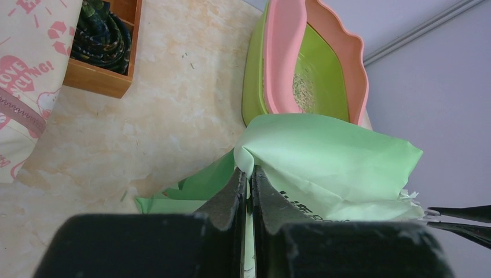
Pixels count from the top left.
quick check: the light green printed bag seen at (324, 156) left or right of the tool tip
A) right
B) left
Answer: A) right
